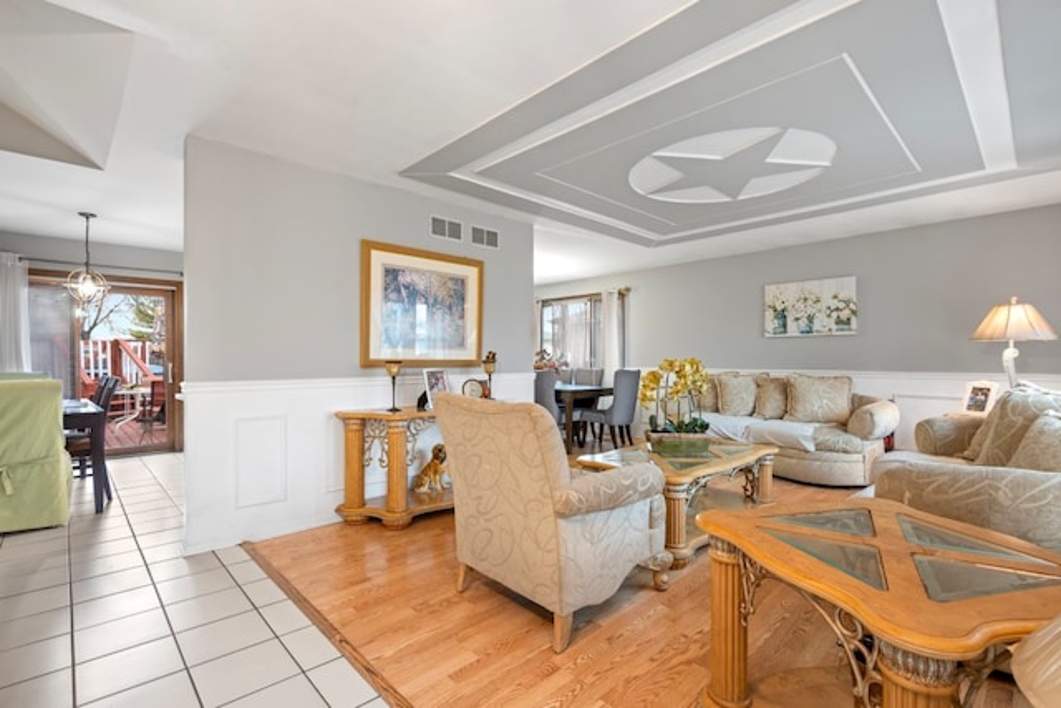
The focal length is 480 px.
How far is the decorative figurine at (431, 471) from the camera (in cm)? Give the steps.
Edge pixels: (436, 443), (431, 492)
Physical size ≈ 37.6 cm
Size in the image = √((436 - 431)² + (492 - 443)²) = 49 px
Depth = focal length × physical size / size in the image = 480 × 37.6 / 49 = 368.3 cm
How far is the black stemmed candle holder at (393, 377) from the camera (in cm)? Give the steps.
Edge pixels: (393, 360), (393, 412)
Physical size ≈ 37.1 cm
Size in the image = 412 - 360 = 52 px
Depth = focal length × physical size / size in the image = 480 × 37.1 / 52 = 342.5 cm
